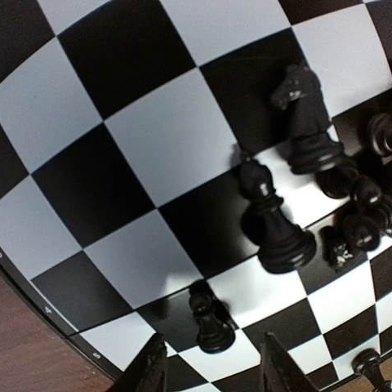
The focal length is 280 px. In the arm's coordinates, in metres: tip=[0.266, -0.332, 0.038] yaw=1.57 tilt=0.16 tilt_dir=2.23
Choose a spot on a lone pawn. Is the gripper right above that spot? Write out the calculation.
Lone pawn: pixel (211, 321)
Where the gripper would land: (212, 337)
Error right in the image ≈ -0.001 m
Error up in the image ≈ 0.008 m
Image right, in the arm's axes = (cos(yaw), sin(yaw)) = (cos(1.57), sin(1.57)) = (0.001, 1.000)
Image up, in the arm's axes = (-sin(yaw), cos(yaw)) = (-1.000, 0.001)
Move = error right × image right + error up × image up = -0.001 × (0.001, 1.000) + 0.008 × (-1.000, 0.001) = (-0.008, -0.001) m
Target = tip + move = (0.266, -0.332) + (-0.008, -0.001) = (0.258, -0.333) m
Distance to move = √((-0.008)² + (-0.001)²) = 0.008 m
Lined up (within 0.02 m)? 0.008 < 0.02, so yes
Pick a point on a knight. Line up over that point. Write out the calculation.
Knight: pixel (306, 122)
Where the gripper would land: (212, 337)
Error right in the image ≈ 0.024 m
Error up in the image ≈ 0.079 m
Image right, in the arm's axes = (cos(yaw), sin(yaw)) = (cos(1.57), sin(1.57)) = (0.001, 1.000)
Image up, in the arm's axes = (-sin(yaw), cos(yaw)) = (-1.000, 0.001)
Move = error right × image right + error up × image up = 0.024 × (0.001, 1.000) + 0.079 × (-1.000, 0.001) = (-0.079, 0.024) m
Target = tip + move = (0.266, -0.332) + (-0.079, 0.024) = (0.187, -0.308) m
Distance to move = √((-0.079)² + 0.024²) = 0.083 m
Lined up before the move (within 0.02 m)? 0.083 ≥ 0.02, so no
